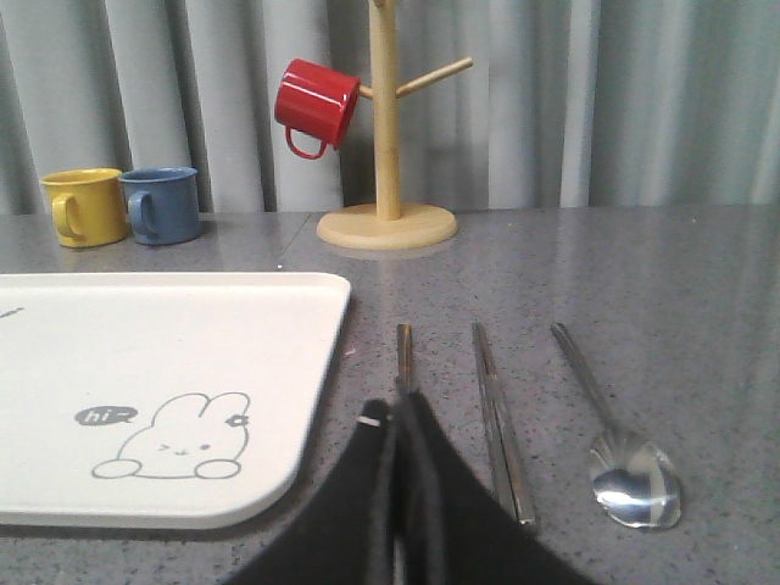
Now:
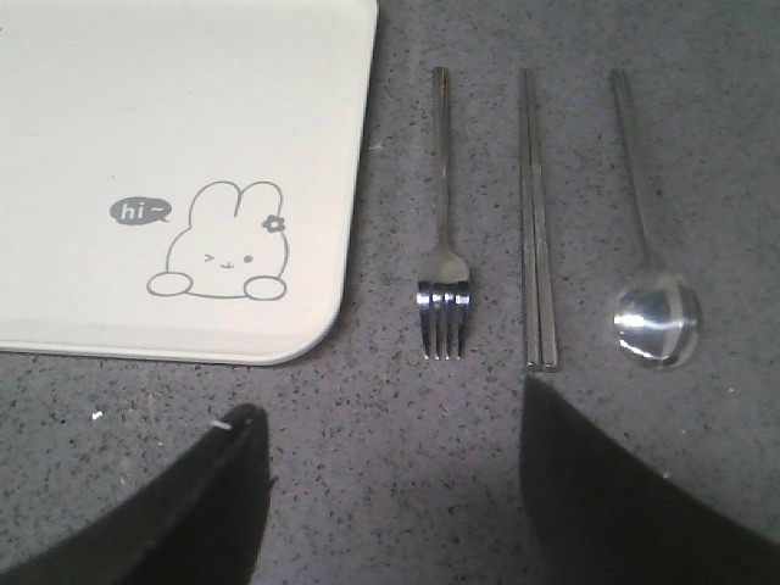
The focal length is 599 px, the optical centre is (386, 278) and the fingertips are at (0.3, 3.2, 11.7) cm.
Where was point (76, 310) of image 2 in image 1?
[9, 492]
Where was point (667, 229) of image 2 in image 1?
[627, 419]
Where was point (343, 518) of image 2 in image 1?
out of view
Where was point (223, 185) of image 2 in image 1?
[193, 396]
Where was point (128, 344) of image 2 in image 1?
[53, 519]
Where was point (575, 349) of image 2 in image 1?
[554, 514]
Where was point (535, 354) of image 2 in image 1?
[510, 511]
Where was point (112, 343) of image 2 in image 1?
[36, 518]
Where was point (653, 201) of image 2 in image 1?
[609, 401]
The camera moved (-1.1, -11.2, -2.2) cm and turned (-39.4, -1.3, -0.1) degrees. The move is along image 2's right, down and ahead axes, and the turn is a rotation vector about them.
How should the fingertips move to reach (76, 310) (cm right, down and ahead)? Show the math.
Match in image 1: (9, 492)
Lens distortion: small
With the camera's turn undone = (9, 492) rotated by (39.4, 1.3, 0.1) degrees = (28, 62)
Shift in y = 62 - 310 = -248 px
Pixels from centre = 62 - 278 = -216 px
Depth = (focal length * move down - pixels from centre * move ahead) / shift = (599 * (-11.2) - (-216) * (-2.2)) / (-248) = (-6708.8 - 475.2) / (-248) = -7184 / (-248) = 29.0 cm
Right of the camera = (x - centre x) * depth / focal length = (76 - 386) * 29.0 / 599 = -15.0 cm
Down from the camera = (y - centre y) * depth / focal length = (310 - 278) * 29.0 / 599 = 1.5 cm
Offset = (right, down, depth) - fingertips = (-15.0, 1.5, 29.0) - (0.3, 3.2, 11.7) = (-15.3, -1.7, 17.3) cm
If I closed now, would that point be between the fingertips? no
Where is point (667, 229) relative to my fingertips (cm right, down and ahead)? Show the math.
Match in image 1: (627, 419)
Lens distortion: small
With the camera's turn undone = (627, 419) rotated by (39.4, 1.3, 0.1) degrees = (665, -16)
Shift in y = -16 - 229 = -245 px
Pixels from centre = -16 - 278 = -294 px
Depth = (focal length * move down - pixels from centre * move ahead) / shift = (599 * (-11.2) - (-294) * (-2.2)) / (-245) = (-6708.8 - 646.8) / (-245) = -7355.6 / (-245) = 30.0 cm
Right of the camera ~ 13.9 cm
Down from the camera ~ -2.4 cm
Offset = (right, down, depth) - fingertips = (13.9, -2.4, 30.0) - (0.3, 3.2, 11.7) = (13.6, -5.6, 18.3) cm
If I closed now, would that point be between the fingertips? no
